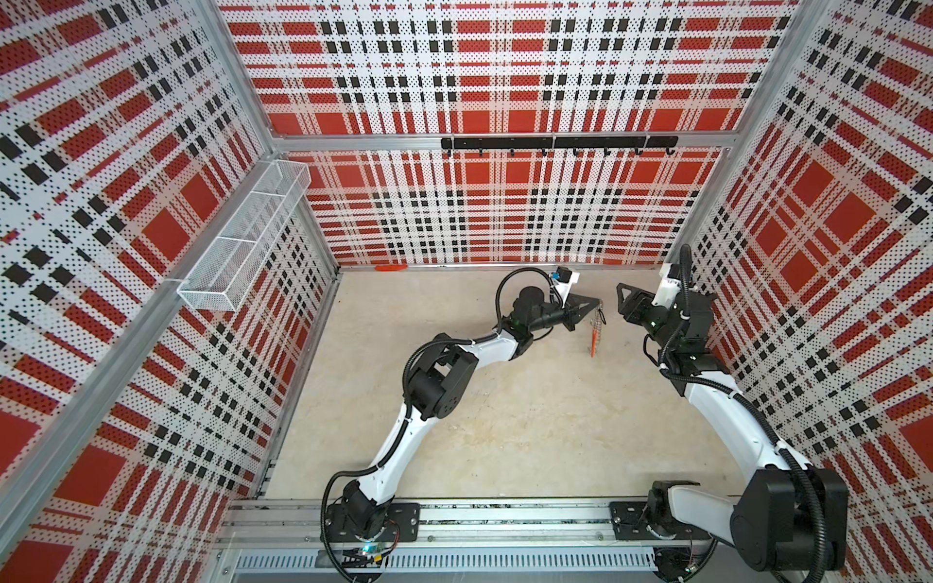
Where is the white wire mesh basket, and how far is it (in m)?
(223, 277), 0.703 m
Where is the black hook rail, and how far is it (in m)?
(575, 143), 0.908 m
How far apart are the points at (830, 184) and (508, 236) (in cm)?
80.2
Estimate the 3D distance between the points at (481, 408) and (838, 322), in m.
0.76
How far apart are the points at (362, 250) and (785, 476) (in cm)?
119.9
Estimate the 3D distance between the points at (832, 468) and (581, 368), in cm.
52.7
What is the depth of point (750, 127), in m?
0.88
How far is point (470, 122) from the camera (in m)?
0.91
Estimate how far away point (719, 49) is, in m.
0.78
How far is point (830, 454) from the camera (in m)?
0.70
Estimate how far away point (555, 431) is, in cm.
87.6
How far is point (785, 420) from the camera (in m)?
0.80
